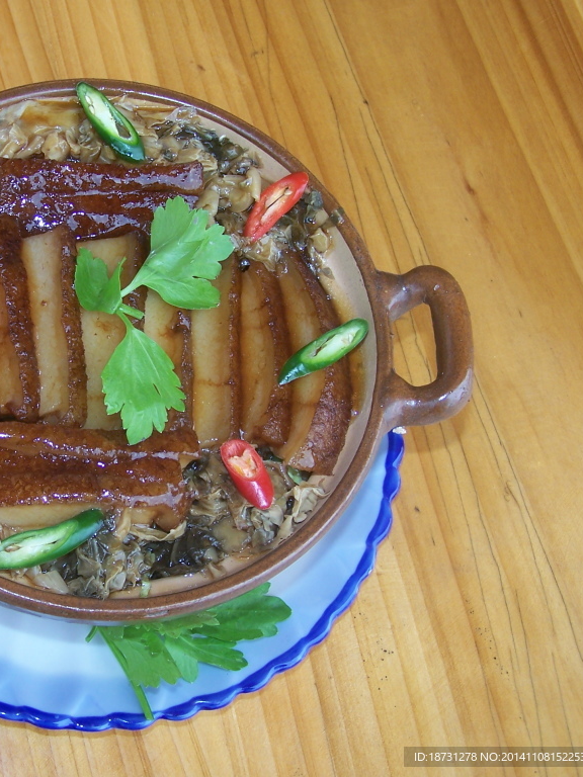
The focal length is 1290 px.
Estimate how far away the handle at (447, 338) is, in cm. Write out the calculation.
Endpoints: (421, 265), (431, 424)
Actual size ≈ 5.9 cm
Size in the image = √((431 − 421)² + (424 − 265)²) = 159 px
Depth = focal length × actual size / size in the image = 1290 × 5.9 / 159 = 47.9 cm
